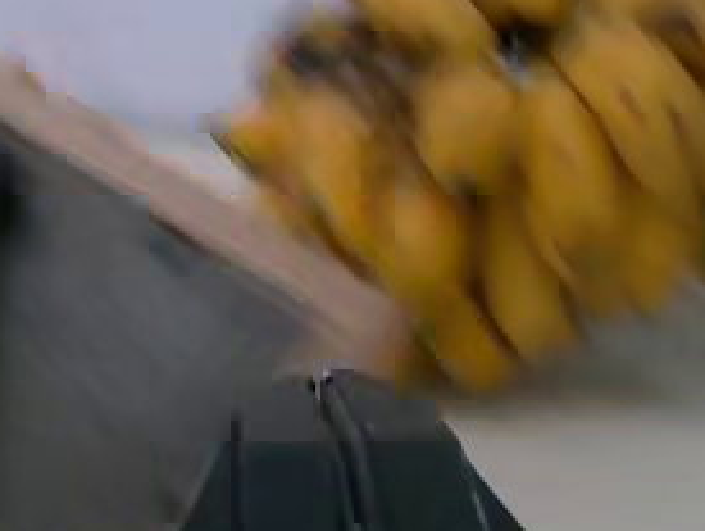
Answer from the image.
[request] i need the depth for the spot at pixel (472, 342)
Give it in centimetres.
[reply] 40.1 cm
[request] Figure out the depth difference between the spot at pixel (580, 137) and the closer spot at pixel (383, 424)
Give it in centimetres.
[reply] 29.3 cm
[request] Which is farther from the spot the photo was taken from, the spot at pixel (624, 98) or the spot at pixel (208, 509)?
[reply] the spot at pixel (624, 98)
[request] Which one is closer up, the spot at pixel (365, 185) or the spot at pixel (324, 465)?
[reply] the spot at pixel (324, 465)
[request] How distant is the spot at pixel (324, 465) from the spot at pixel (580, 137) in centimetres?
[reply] 31.4 cm
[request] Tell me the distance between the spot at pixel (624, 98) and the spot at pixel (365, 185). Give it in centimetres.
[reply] 9.6 cm
